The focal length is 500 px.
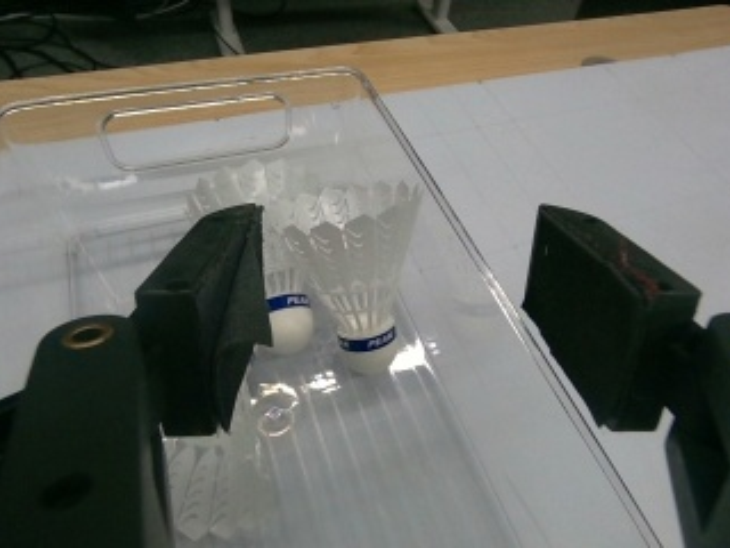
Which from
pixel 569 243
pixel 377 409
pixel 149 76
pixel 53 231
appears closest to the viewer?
pixel 569 243

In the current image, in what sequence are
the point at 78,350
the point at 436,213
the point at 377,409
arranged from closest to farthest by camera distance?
the point at 78,350 → the point at 436,213 → the point at 377,409

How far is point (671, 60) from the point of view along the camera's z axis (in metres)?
0.429

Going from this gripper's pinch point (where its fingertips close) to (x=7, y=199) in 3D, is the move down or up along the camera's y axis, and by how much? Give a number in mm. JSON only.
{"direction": "up", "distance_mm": 23}

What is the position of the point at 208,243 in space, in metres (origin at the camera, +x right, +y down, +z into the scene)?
(-0.029, -0.006, 0.093)

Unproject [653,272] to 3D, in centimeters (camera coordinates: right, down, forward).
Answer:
(4.8, 0.0, 8.1)

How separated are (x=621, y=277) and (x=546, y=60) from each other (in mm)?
422

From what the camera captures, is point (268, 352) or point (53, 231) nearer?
point (268, 352)

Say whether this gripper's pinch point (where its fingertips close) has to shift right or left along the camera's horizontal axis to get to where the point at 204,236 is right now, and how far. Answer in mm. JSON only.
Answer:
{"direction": "left", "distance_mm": 37}

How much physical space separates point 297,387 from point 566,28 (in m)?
0.448

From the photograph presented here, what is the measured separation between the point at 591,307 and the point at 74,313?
22.8 centimetres

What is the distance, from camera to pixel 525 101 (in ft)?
1.218

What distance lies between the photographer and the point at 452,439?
0.215 m

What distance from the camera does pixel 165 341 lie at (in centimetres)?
7.8

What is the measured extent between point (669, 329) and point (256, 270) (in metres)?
0.078

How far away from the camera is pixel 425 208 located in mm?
204

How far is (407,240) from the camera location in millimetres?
192

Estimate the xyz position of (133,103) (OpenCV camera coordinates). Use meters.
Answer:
(-0.100, -0.073, 0.214)

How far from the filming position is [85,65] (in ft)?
4.568

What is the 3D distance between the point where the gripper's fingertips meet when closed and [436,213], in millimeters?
92

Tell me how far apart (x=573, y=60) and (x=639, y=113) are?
0.325 ft

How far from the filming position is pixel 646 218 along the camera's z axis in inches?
12.21

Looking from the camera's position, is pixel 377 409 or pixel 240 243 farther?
pixel 377 409

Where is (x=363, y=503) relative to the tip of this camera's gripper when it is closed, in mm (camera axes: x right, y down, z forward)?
(-7, 95, 88)

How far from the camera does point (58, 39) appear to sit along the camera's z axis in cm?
144.8

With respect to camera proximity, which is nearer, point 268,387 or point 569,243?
point 569,243

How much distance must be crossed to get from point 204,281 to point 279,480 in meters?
0.144
